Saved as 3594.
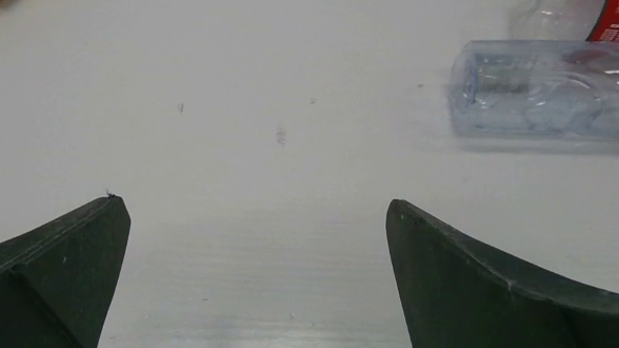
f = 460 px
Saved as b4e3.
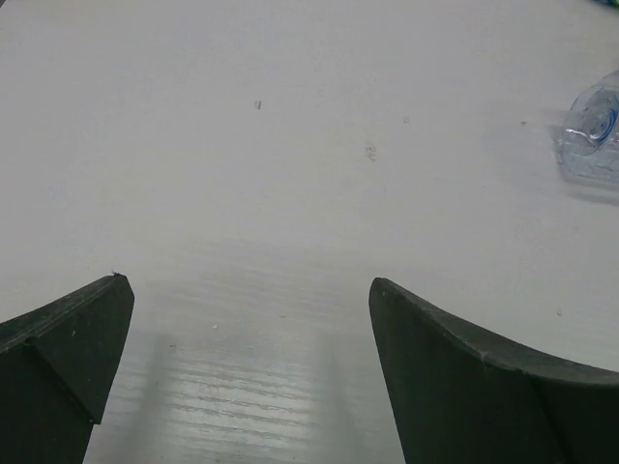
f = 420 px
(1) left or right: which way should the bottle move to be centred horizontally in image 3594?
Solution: left
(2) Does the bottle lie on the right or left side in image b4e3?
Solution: right
